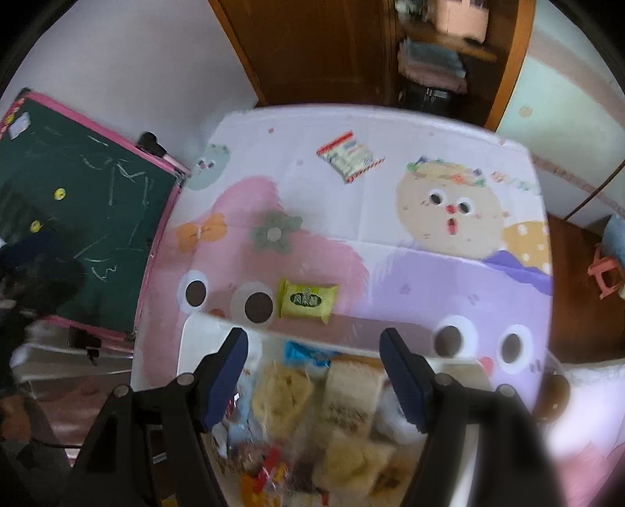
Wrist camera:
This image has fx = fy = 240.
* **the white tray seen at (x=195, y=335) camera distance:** 9 inches.
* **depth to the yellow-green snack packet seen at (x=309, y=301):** 11 inches.
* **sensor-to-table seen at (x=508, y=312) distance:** 9 inches.
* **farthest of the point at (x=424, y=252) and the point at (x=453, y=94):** The point at (x=453, y=94).
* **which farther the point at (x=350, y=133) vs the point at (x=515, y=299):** The point at (x=350, y=133).
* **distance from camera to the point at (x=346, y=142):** 13 inches.
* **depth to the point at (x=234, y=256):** 13 inches.
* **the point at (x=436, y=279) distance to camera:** 10 inches.
